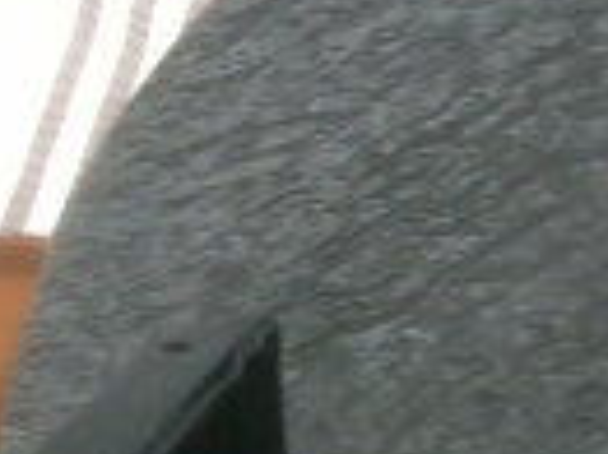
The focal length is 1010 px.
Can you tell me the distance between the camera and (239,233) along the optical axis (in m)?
0.219

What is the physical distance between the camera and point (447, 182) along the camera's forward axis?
19.5 cm

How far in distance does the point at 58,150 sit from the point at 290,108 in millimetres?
92

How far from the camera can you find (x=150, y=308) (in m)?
0.220

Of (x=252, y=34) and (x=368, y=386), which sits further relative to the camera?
(x=252, y=34)

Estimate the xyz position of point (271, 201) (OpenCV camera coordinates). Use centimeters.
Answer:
(-0.6, -0.5, 21.8)

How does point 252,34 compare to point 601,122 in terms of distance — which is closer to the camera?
point 601,122

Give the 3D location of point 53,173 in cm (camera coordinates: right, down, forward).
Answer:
(-6.3, -1.3, 29.0)

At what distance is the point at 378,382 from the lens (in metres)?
0.184

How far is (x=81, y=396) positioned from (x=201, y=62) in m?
0.076

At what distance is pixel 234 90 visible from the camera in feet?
0.761

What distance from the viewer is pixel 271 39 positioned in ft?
0.759

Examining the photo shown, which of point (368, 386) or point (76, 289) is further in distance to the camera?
point (76, 289)

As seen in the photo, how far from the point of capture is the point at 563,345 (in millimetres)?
164

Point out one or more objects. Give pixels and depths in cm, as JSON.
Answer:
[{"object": "plate", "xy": [596, 210], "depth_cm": 17.1}]

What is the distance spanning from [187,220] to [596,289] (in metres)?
0.095

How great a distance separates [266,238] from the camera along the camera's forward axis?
21.5 cm

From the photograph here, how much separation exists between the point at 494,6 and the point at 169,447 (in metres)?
0.147
